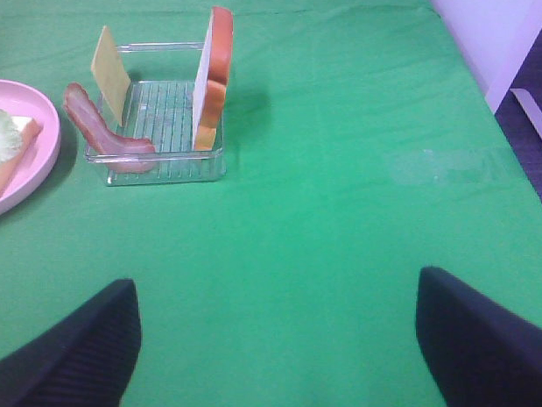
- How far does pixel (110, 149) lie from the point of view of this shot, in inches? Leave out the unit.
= 17.1
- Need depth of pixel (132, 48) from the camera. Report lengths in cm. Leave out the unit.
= 52.4
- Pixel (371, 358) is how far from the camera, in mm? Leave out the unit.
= 352
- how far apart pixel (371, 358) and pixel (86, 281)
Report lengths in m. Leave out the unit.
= 0.249
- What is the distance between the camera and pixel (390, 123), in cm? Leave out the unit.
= 51.9
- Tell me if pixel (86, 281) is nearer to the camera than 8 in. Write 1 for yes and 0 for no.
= 0
